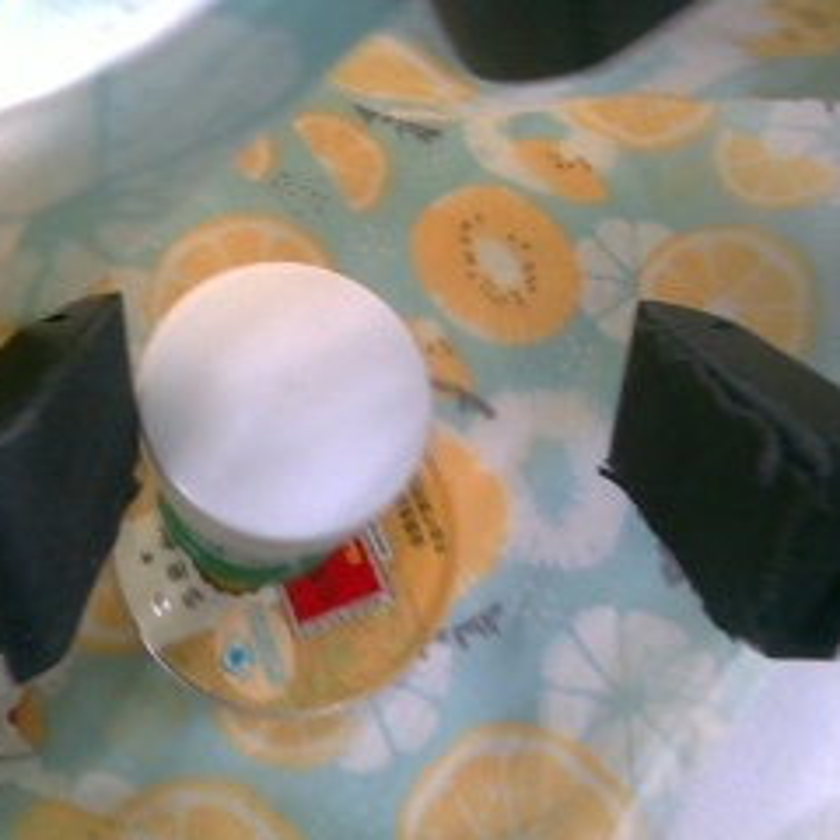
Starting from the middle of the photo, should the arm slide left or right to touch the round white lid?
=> left
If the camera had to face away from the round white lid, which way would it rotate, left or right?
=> right
